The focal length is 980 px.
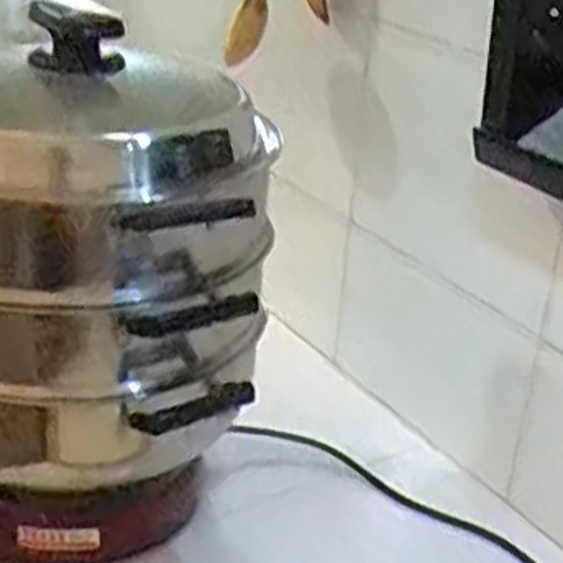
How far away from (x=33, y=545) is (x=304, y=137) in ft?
1.88

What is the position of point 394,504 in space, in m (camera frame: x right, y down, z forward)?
(0.128, 0.253, 1.106)

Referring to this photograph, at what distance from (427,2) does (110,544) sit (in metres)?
0.68

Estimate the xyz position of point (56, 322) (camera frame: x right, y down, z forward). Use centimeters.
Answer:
(-17.7, 3.2, 78.3)

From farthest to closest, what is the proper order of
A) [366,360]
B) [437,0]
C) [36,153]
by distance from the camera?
[366,360] > [437,0] > [36,153]

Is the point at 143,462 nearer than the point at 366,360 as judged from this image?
Yes

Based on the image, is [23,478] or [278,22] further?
[278,22]

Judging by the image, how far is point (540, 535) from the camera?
1044 mm

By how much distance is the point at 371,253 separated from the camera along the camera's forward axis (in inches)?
51.40

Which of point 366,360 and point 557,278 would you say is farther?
point 366,360

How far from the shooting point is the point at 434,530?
42.86 inches

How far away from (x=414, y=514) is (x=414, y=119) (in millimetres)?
472

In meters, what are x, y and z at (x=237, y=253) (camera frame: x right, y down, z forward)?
(-0.036, -0.023, 0.809)

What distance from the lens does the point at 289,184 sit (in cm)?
126.1

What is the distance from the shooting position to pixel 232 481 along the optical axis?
3.440 feet

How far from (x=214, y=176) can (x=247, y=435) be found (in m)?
0.39

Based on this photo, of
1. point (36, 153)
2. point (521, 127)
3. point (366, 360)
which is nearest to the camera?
point (36, 153)

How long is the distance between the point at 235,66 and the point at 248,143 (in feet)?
1.01

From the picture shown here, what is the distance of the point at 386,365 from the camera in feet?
4.39

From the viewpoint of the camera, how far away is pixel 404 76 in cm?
116.5

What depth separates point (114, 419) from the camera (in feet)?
2.75

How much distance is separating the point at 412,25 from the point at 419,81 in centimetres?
7.1

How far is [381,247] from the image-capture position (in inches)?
50.99
